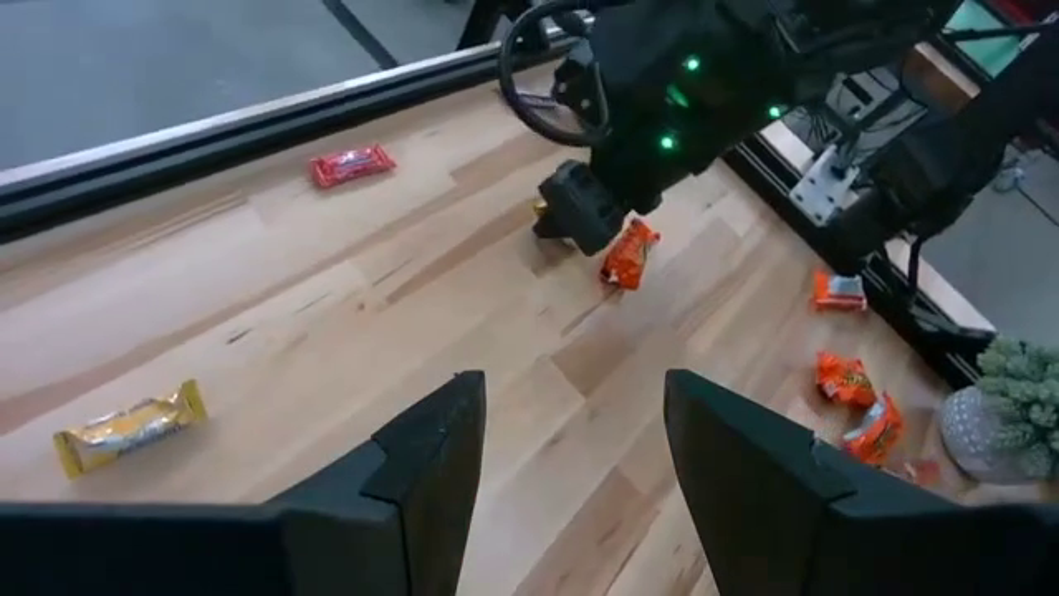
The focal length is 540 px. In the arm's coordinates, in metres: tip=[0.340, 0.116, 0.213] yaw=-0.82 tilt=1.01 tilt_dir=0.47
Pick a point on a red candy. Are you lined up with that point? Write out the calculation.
Red candy: pixel (351, 164)
Spot straight below the gripper: (386, 563)
Error right in the picture ≈ -0.068 m
Error up in the picture ≈ 0.259 m
Picture right, in the arm's axes = (cos(yaw), sin(yaw)) = (cos(-0.82), sin(-0.82)) = (0.682, -0.731)
Picture up, in the arm's axes = (-sin(yaw), cos(yaw)) = (0.731, 0.682)
Move = error right · picture right + error up · picture up = -0.068 · (0.682, -0.731) + 0.259 · (0.731, 0.682) = (0.143, 0.226) m
New position = tip + move = (0.340, 0.116) + (0.143, 0.226) = (0.483, 0.342) m
Distance to move = √(0.143² + 0.226²) = 0.267 m
Lined up (within 0.02 m)? 0.267 ≥ 0.02, so no
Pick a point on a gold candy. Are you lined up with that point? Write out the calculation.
Gold candy: pixel (131, 424)
Spot straight below the gripper: (386, 563)
Error right in the picture ≈ -0.131 m
Error up in the picture ≈ 0.050 m
Picture right, in the arm's axes = (cos(yaw), sin(yaw)) = (cos(-0.82), sin(-0.82)) = (0.682, -0.731)
Picture up, in the arm's axes = (-sin(yaw), cos(yaw)) = (0.731, 0.682)
Move = error right · picture right + error up · picture up = -0.131 · (0.682, -0.731) + 0.050 · (0.731, 0.682) = (-0.053, 0.130) m
New position = tip + move = (0.340, 0.116) + (-0.053, 0.130) = (0.287, 0.246) m
Distance to move = √((-0.053)² + 0.130²) = 0.140 m
Lined up (within 0.02 m)? 0.140 ≥ 0.02, so no
